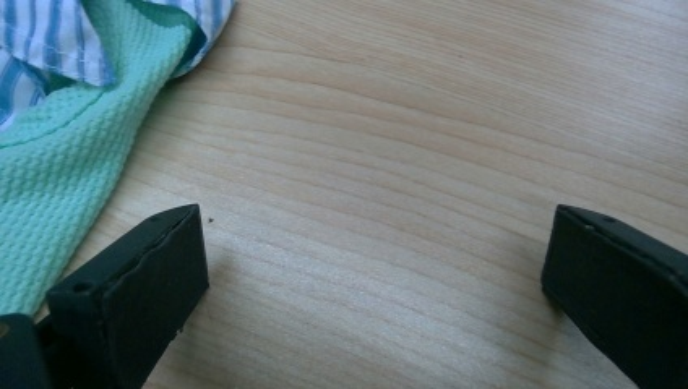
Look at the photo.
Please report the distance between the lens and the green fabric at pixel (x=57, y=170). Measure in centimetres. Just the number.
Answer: 10.1
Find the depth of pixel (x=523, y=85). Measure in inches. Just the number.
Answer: 5.0
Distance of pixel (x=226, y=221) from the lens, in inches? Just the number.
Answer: 4.1
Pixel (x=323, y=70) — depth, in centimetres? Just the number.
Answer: 13.0
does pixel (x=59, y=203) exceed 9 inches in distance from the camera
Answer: No.
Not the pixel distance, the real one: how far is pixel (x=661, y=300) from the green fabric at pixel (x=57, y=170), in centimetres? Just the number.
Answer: 14.3
